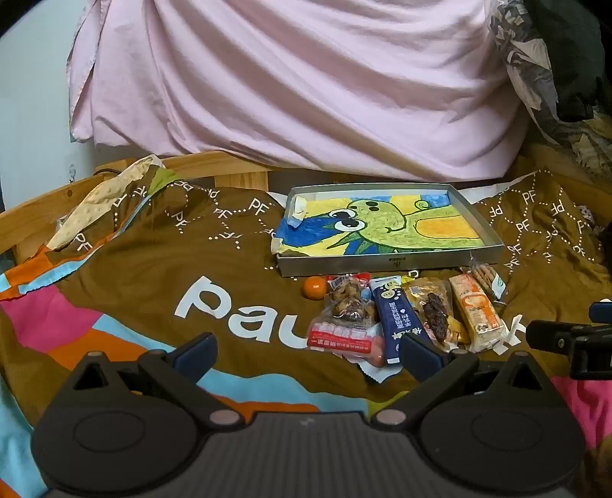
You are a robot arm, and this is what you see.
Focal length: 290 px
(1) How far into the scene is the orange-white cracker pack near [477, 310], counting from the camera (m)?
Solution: 0.269 m
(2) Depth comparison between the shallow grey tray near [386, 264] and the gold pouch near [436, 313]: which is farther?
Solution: the shallow grey tray
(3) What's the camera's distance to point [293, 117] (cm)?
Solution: 51.8 cm
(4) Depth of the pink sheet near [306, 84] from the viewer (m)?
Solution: 0.491 m
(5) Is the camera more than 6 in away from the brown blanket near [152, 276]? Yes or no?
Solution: yes
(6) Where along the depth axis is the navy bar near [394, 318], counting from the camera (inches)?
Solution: 10.7 in
